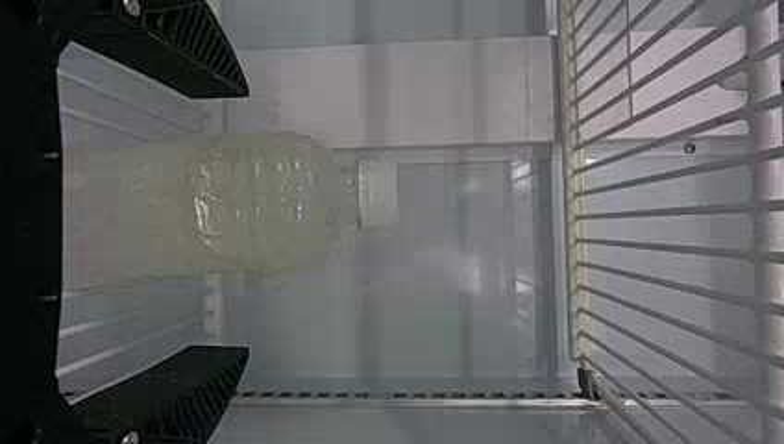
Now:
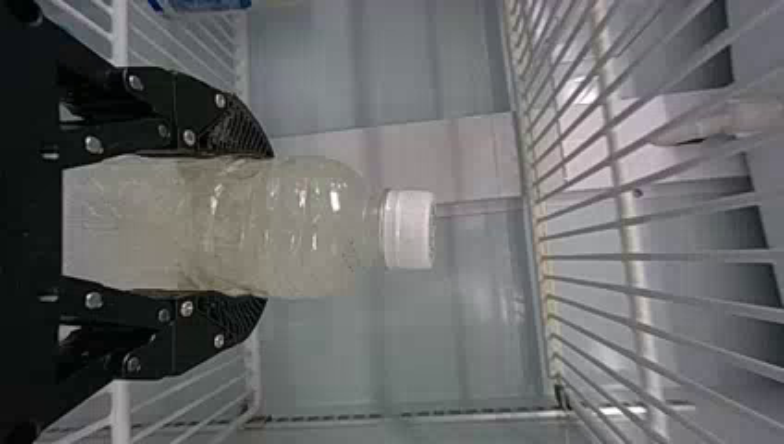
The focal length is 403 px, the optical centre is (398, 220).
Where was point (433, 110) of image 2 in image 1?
[453, 26]
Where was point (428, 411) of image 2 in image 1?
[425, 393]
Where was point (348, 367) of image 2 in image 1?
[331, 334]
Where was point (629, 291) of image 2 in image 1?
[757, 260]
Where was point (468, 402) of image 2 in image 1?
[469, 381]
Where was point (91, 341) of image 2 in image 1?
on the gripper
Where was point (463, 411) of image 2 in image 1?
[468, 395]
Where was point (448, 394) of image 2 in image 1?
[448, 372]
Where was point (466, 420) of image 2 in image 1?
[471, 406]
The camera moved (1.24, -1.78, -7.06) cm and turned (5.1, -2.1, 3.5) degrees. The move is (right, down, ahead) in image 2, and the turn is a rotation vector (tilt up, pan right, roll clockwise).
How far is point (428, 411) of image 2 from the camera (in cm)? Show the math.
In image 1: (425, 393)
Lens distortion: small
Corrected for the turn = (425, 393) rotated by (-5.1, 2.1, -3.5) degrees = (454, 435)
Disparity in x = 454 − 428 = 26 px
Pixels from centre = 454 − 398 = 56 px
Depth = (focal length × move right − pixels from centre × move ahead) ÷ disparity = (403 × 1.24 − 56 × (-7.06)) ÷ 26 = (499.72 − (-395.36)) ÷ 26 = 895.08 ÷ 26 = 34.4 cm
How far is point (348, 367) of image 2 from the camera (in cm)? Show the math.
In image 1: (331, 334)
Lens distortion: small
Corrected for the turn = (331, 334) rotated by (-5.1, 2.1, -3.5) degrees = (353, 377)
Disparity in y = 377 − 367 = 10 px
Pixels from centre = 377 − 220 = 157 px
Depth = (focal length × move down − pixels from centre × move ahead) ÷ disparity = (403 × (-1.78) − 157 × (-7.06)) ÷ 10 = (-717.34 − (-1108.42)) ÷ 10 = 391.08 ÷ 10 = 39.1 cm
